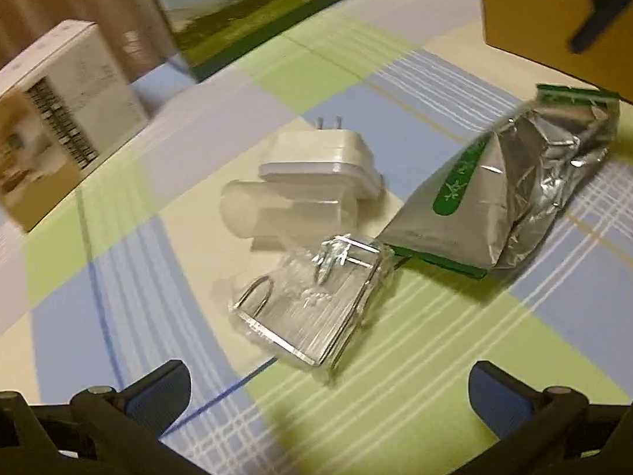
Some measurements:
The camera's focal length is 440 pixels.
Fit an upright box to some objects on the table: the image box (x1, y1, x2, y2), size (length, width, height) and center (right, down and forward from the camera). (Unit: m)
silver foil bag: [378, 85, 620, 277], [0.177, 0.070, 0.045], [0.124, -0.040, 0.239] m
clear plastic-wrapped metal item: [232, 235, 395, 371], [0.073, 0.064, 0.030], [-0.002, 0.033, 0.234] m
translucent plastic cup: [220, 180, 357, 240], [0.078, 0.023, 0.045], [-0.015, -0.007, 0.259] m

